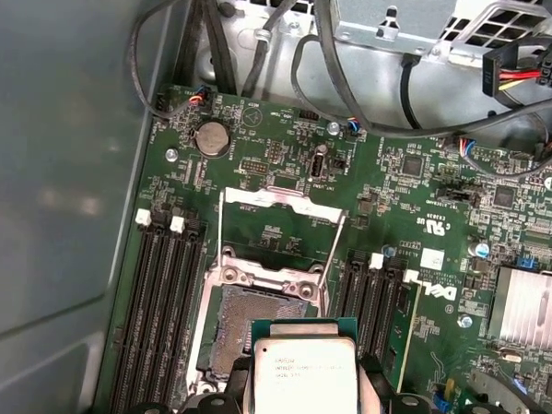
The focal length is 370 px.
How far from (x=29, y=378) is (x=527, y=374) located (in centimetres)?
26.7

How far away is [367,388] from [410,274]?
0.085 m

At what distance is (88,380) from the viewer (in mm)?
215

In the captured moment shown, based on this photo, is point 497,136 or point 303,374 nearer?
point 303,374

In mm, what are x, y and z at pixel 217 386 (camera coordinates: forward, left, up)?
(216, 35, -108)

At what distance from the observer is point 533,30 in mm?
205

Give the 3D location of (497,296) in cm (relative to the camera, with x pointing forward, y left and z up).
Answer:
(21.3, -13.1, -5.3)

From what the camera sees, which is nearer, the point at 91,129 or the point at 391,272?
the point at 91,129

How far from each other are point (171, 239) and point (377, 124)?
0.139 meters

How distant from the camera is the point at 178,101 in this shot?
22.7 centimetres

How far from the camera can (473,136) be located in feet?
0.762

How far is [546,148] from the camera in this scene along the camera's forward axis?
0.708 feet

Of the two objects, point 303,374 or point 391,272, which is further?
point 391,272

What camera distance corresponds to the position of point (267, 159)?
0.736 feet

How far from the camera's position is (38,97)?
0.132 m

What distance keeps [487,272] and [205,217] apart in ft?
0.571

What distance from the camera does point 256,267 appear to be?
20.8 cm

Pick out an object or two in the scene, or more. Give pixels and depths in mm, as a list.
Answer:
- cpu cover (300, 204): 219 mm
- green motherboard (425, 193): 221 mm
